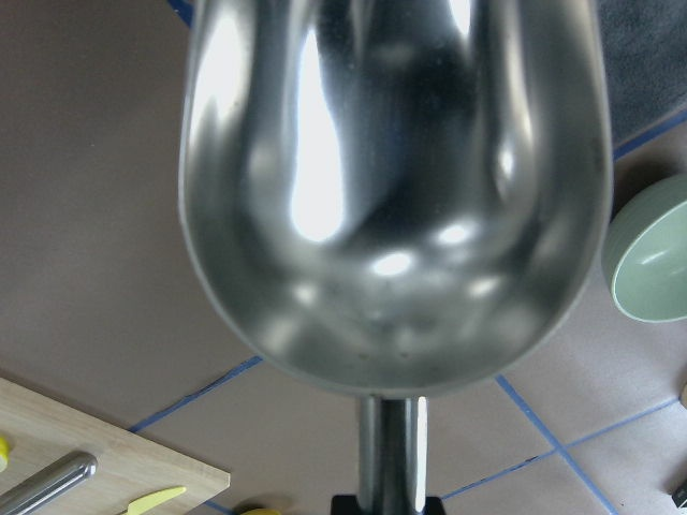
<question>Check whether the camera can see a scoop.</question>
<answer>Yes</answer>
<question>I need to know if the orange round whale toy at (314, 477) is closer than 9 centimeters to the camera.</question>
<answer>This image doesn't seem to have an orange round whale toy in it.</answer>
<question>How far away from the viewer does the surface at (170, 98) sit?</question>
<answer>That's 30.6 centimeters.</answer>
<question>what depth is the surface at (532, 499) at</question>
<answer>74.0 centimeters.</answer>
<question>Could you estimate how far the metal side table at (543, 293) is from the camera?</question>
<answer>I don't see any metal side table in this image.</answer>
